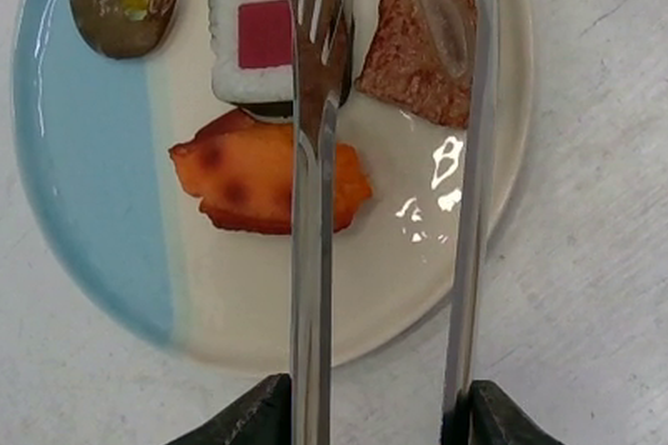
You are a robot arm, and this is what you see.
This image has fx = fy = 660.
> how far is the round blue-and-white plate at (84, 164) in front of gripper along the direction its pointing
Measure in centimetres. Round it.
13 centimetres.
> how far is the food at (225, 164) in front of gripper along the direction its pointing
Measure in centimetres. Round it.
10 centimetres.
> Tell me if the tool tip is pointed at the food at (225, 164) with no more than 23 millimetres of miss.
Nope.
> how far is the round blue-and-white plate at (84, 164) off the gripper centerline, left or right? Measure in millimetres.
Left by 125 millimetres.
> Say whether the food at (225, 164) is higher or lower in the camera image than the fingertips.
Higher.
